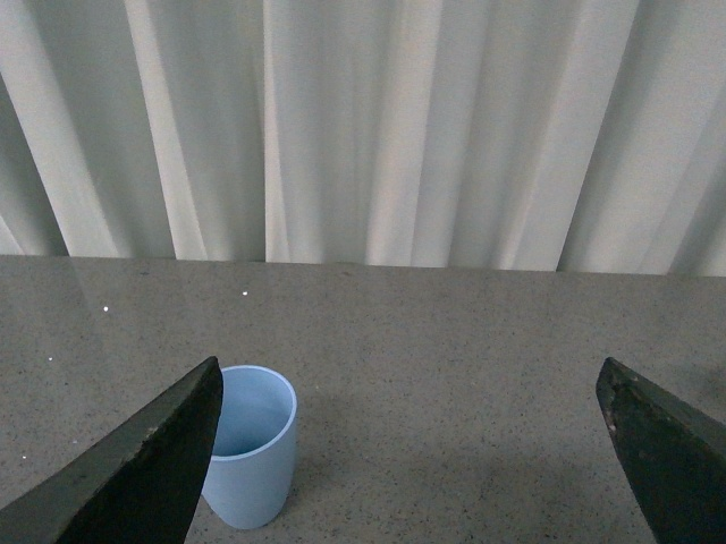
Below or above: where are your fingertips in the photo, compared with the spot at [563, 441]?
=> Above.
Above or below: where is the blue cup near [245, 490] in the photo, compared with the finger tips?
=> Below.
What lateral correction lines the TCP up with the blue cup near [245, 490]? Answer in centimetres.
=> Left: 8.4 centimetres.
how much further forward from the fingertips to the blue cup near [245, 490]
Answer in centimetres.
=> Approx. 10.7 centimetres.
